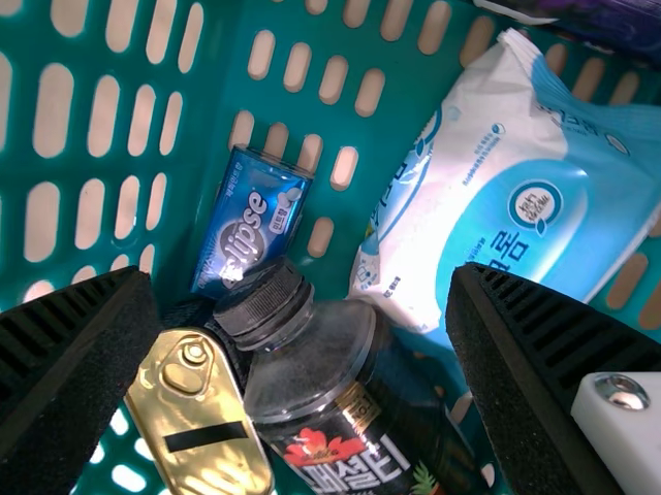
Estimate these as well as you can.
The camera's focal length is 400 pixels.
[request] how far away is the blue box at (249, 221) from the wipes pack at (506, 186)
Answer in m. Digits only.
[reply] 0.110
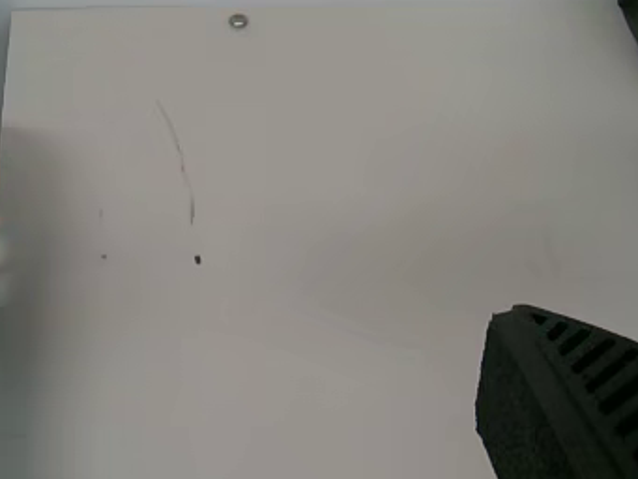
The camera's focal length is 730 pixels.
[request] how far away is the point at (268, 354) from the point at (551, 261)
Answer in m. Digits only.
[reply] 0.195
